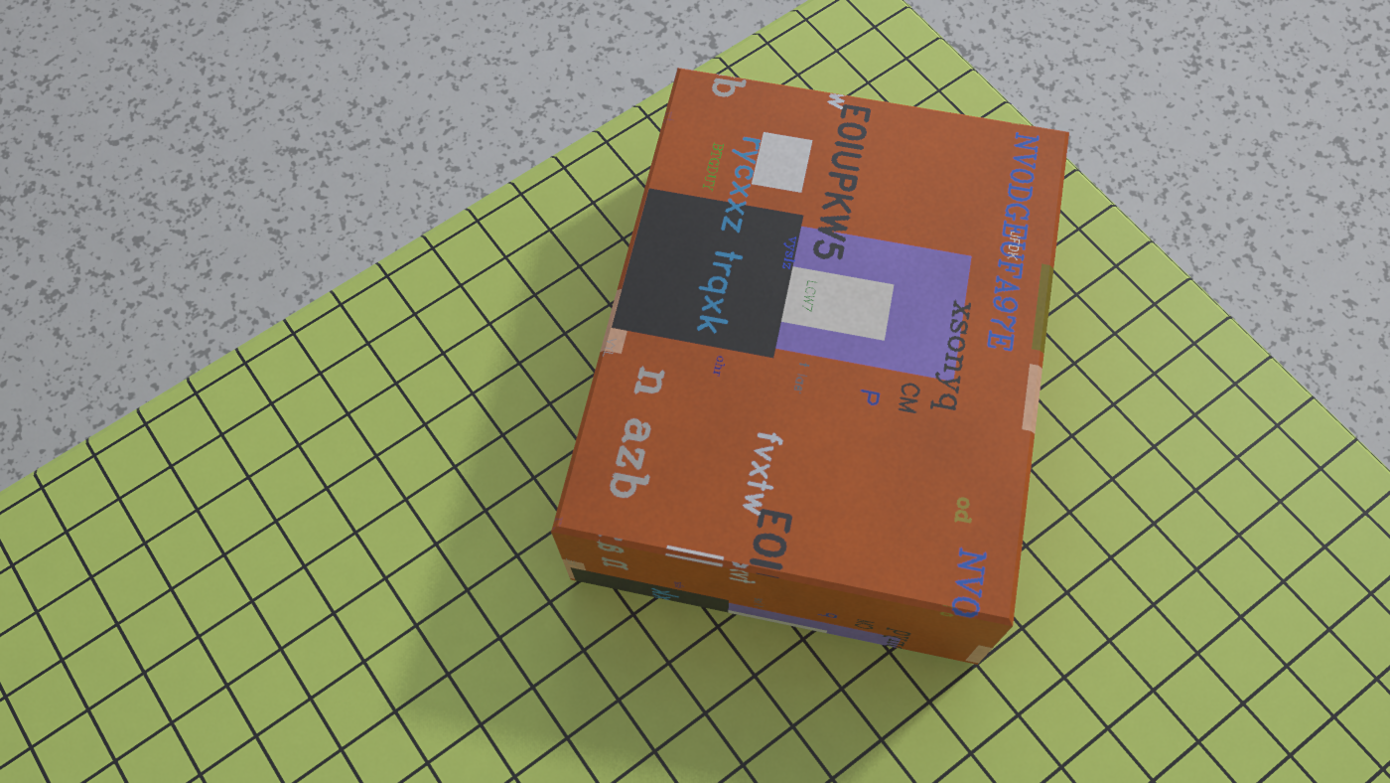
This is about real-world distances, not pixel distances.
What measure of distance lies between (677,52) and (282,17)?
1.174 feet

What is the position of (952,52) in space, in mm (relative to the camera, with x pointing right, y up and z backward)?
(51, 67, -247)

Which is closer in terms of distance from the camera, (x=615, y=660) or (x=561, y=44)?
(x=615, y=660)

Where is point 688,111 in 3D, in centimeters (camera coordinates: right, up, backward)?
(-0.1, 4.7, -20.9)

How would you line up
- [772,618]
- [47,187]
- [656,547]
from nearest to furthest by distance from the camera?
[656,547], [772,618], [47,187]

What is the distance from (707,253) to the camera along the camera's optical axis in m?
0.197

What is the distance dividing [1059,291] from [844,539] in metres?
0.075

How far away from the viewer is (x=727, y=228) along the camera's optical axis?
199 mm

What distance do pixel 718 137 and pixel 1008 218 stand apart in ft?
0.160

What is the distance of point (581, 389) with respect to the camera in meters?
0.219

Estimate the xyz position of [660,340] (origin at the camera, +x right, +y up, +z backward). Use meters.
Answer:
(-0.005, 0.008, -0.191)

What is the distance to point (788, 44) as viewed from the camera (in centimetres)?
24.8

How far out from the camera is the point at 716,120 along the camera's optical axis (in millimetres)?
208

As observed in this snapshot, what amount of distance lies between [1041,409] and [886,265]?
4.2 cm

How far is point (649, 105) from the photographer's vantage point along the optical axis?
0.796 feet

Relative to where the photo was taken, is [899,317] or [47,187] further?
[47,187]

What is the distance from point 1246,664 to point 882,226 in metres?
0.090

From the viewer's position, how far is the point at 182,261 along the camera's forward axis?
1020 mm

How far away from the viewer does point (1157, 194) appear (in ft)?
3.382

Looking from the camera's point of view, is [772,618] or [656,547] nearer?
[656,547]

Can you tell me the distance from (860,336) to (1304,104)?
103.1 centimetres

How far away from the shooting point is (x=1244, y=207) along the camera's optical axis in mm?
1024

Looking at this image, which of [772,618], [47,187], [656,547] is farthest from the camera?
[47,187]
